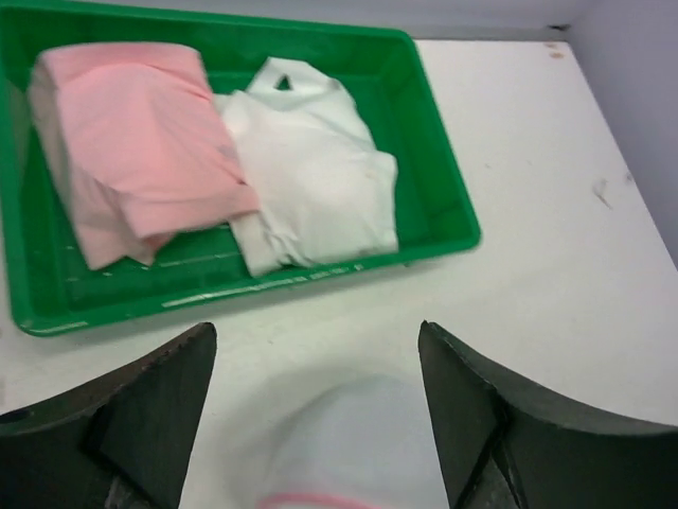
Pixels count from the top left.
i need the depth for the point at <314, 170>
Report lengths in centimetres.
36.5cm, roughly.
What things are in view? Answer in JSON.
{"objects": ["green tray", "folded pink cloth", "white cloth", "blurry pale object with a pink edge", "two black gripper fingers", "white table"]}
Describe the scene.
A green tray sits on a white surface, holding a folded pink cloth and a white cloth side by side. Two black gripper fingers reach in from the lower corners, with a blurry pale object with a pink edge between them.
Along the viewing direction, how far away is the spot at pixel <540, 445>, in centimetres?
It's about 6.3cm away.
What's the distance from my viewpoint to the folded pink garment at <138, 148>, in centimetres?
I'd say 29.4cm.
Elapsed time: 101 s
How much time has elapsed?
101 s
